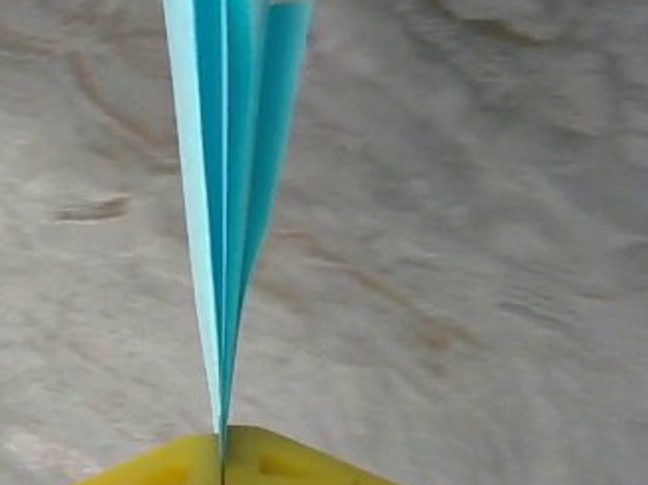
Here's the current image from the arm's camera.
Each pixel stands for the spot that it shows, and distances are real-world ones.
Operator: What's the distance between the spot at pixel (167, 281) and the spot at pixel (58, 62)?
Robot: about 7.7 cm
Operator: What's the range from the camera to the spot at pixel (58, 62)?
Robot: about 23.0 cm
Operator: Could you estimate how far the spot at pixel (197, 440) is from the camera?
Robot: about 8.9 cm
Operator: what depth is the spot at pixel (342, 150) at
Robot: about 21.1 cm
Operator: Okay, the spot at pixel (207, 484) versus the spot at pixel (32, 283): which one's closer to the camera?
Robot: the spot at pixel (207, 484)
